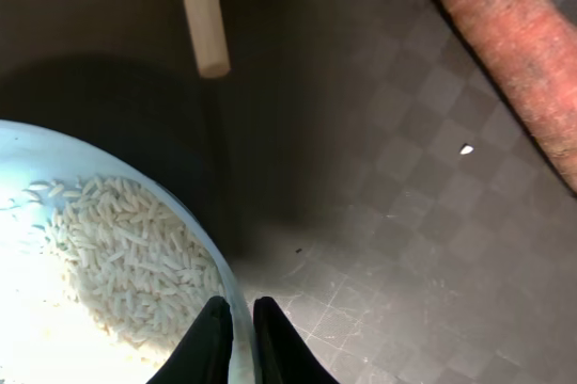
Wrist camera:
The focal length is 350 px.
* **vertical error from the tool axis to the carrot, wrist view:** up by 70 mm
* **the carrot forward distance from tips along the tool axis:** 30 mm
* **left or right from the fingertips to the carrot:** right
